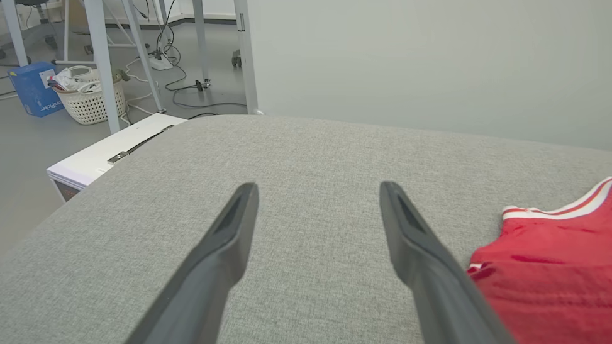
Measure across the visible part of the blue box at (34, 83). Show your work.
Physical size ≈ 21.1 cm
Edge pixels: (29, 64), (43, 116)
Apparent size = √((43 - 29)² + (116 - 64)²) = 54 px
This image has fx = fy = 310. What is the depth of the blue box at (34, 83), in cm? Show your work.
Depth = focal length · physical size / apparent size = 310 · 21.1 / 54 = 121.1 cm
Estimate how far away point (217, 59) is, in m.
1.953
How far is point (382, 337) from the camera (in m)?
0.181
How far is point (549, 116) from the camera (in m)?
0.552
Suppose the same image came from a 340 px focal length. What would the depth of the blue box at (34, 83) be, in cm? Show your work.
Depth = focal length · physical size / apparent size = 340 · 21.1 / 54 = 132.9 cm
